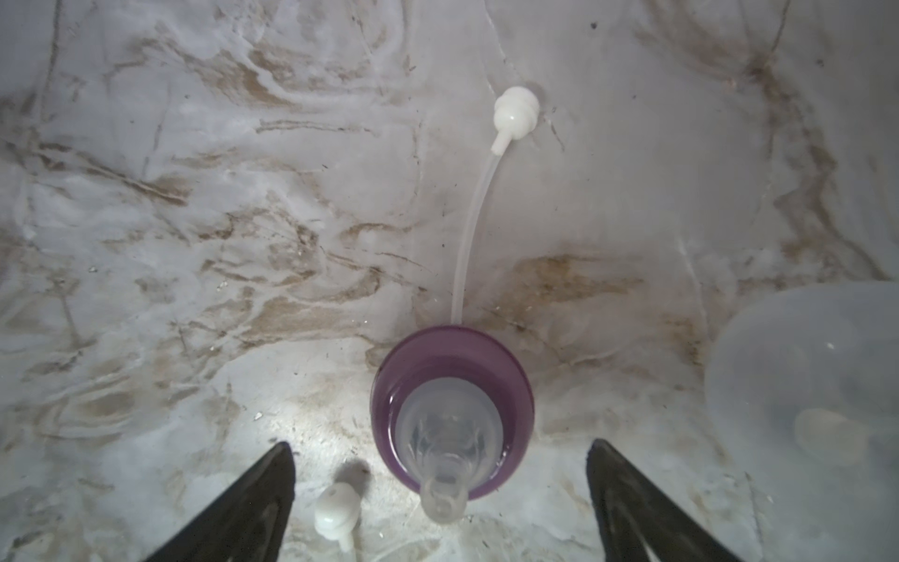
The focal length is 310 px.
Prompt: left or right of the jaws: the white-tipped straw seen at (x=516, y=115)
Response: Right

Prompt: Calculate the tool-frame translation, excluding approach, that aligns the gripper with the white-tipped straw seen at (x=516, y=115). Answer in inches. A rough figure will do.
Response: 1 in right, 3 in up

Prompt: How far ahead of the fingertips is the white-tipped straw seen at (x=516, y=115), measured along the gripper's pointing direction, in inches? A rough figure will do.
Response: About 3 in

